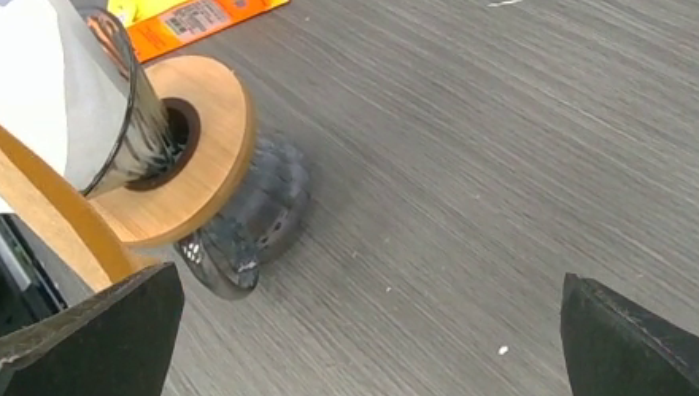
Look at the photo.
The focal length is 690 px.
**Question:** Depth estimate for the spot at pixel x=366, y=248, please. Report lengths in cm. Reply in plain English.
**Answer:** In this image, the depth of the spot at pixel x=366, y=248 is roughly 43.8 cm.

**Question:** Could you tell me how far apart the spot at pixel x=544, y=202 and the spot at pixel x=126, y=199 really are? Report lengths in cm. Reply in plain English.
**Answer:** The direct distance between the spot at pixel x=544, y=202 and the spot at pixel x=126, y=199 works out to 23.9 cm.

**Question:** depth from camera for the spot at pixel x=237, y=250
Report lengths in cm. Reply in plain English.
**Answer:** The spot at pixel x=237, y=250 has a depth from the camera of 41.9 cm.

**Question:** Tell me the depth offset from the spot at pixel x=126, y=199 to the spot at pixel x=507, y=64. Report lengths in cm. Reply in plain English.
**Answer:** The front-to-back separation from the spot at pixel x=126, y=199 back to the spot at pixel x=507, y=64 is 6.3 cm.

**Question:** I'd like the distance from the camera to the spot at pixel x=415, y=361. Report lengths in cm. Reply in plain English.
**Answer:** The distance from the camera to the spot at pixel x=415, y=361 comes out to 39.3 cm.

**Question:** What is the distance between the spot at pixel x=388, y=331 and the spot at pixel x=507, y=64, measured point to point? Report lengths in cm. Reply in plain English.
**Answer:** As the crow flies, the spot at pixel x=388, y=331 to the spot at pixel x=507, y=64 is 19.1 cm.

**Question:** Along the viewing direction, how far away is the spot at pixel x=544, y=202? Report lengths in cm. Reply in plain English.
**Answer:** Looking through the camera, the spot at pixel x=544, y=202 is about 40.1 cm away.

